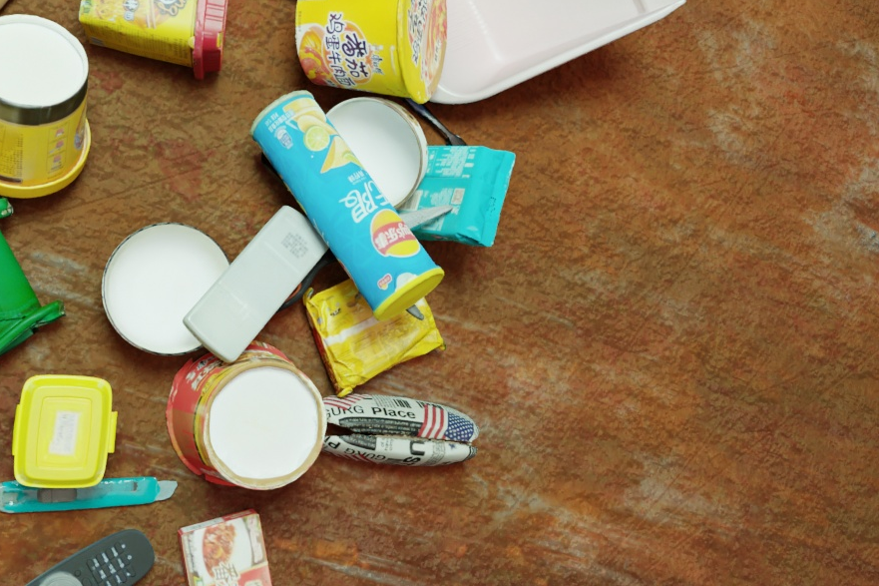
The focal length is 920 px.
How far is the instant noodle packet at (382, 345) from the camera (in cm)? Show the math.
Edge pixels: (316, 346), (426, 300)
True size across the view ≈ 11.7 cm
Size in the image = √((426 - 316)² + (346 - 300)²) = 119 px
Depth = focal length · true size / size in the image = 920 · 11.7 / 119 = 90.5 cm
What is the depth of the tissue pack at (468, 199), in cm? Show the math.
Edge pixels: (403, 205), (503, 205)
True size across the view ≈ 9.6 cm
Size in the image = 503 - 403 = 100 px
Depth = focal length · true size / size in the image = 920 · 9.6 / 100 = 88.3 cm
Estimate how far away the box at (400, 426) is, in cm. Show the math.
Edge pixels: (327, 421), (478, 433)
True size across the view ≈ 14.8 cm
Size in the image = √((478 - 327)² + (433 - 421)²) = 151 px
Depth = focal length · true size / size in the image = 920 · 14.8 / 151 = 90.2 cm
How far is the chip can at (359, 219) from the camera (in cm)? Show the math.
Edge pixels: (269, 104), (416, 302)
True size across the view ≈ 21.9 cm
Size in the image = √((416 - 269)² + (302 - 104)²) = 247 px
Depth = focal length · true size / size in the image = 920 · 21.9 / 247 = 81.6 cm
